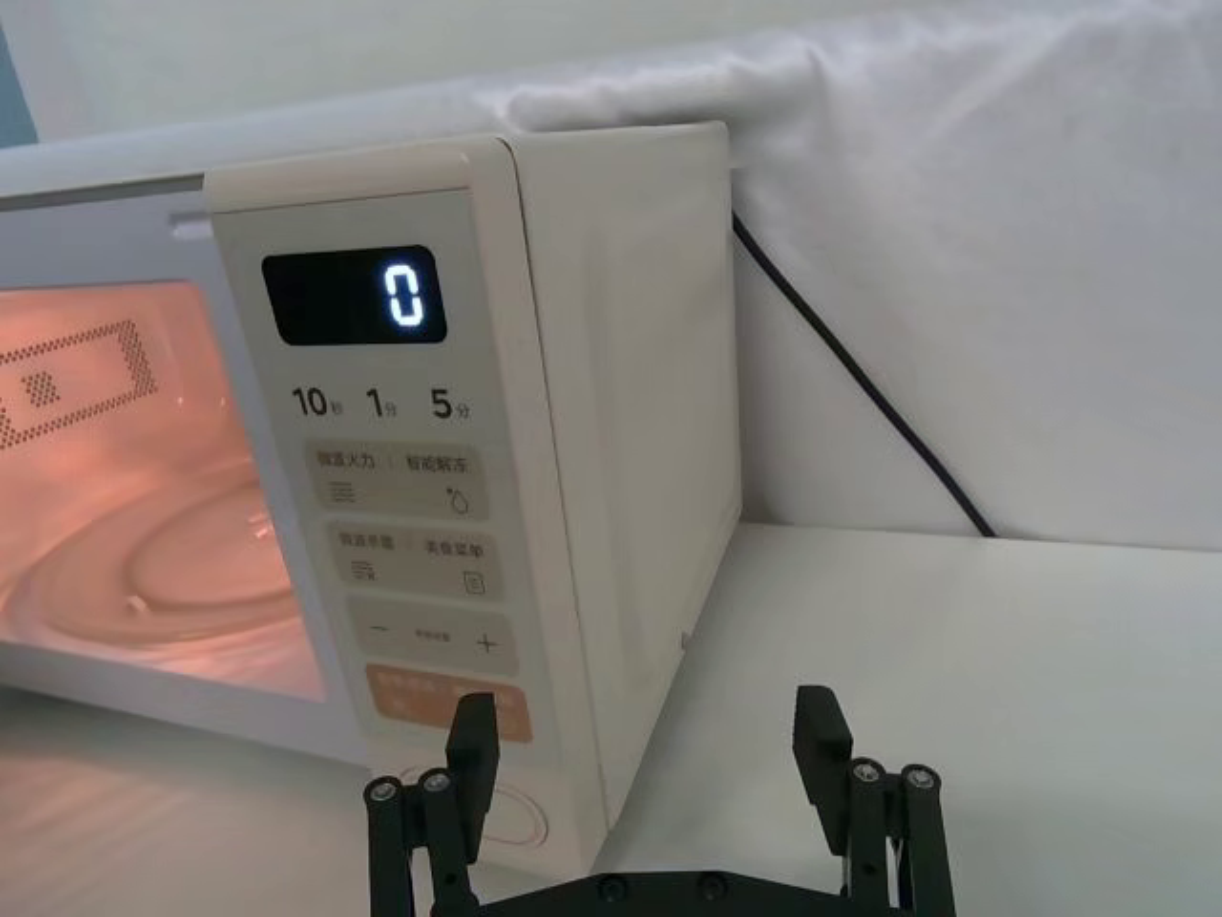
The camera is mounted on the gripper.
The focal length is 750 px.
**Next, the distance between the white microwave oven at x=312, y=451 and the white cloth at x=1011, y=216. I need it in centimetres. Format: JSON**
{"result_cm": 35.8}

